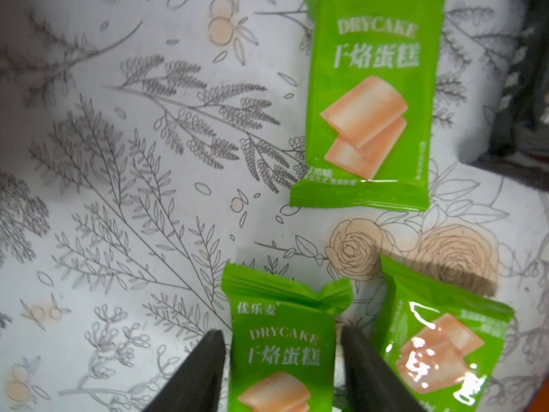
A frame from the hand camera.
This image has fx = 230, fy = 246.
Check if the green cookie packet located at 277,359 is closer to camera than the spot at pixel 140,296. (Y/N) Y.
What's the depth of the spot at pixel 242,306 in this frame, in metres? 0.089 m.
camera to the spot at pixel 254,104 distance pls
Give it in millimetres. 98 mm.
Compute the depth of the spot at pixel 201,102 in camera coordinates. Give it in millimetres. 100 mm.
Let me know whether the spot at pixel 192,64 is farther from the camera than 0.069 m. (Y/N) Y.
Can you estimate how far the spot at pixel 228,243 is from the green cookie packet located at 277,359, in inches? 1.9 in.
